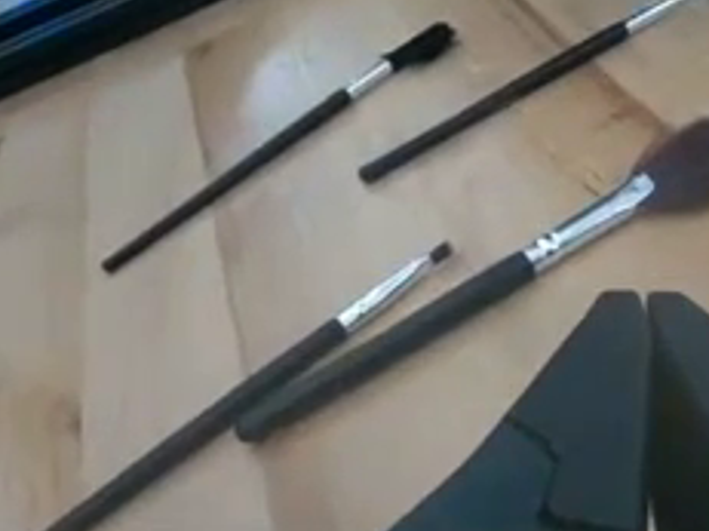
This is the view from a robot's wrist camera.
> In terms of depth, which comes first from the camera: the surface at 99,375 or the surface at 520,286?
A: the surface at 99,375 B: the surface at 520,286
B
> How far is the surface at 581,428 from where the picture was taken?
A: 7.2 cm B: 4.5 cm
A
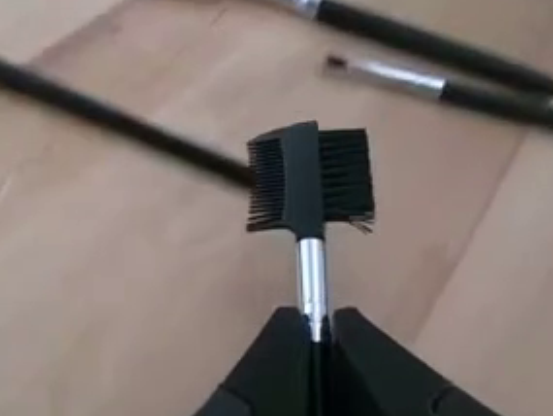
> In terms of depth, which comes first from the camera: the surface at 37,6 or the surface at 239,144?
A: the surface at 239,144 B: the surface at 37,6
A
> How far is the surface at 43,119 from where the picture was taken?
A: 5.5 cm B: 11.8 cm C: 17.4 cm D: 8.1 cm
C
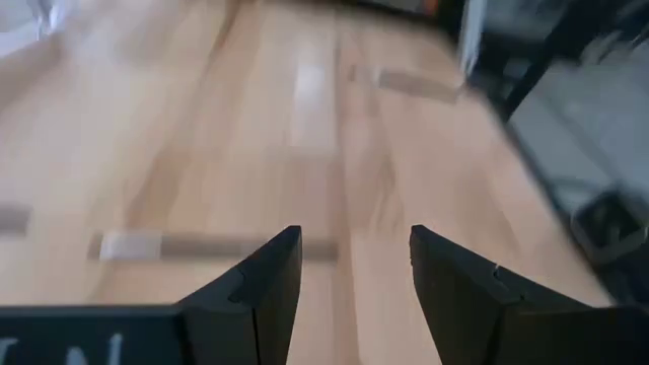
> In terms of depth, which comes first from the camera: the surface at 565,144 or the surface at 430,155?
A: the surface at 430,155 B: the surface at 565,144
A
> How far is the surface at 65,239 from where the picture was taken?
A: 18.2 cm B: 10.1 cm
A
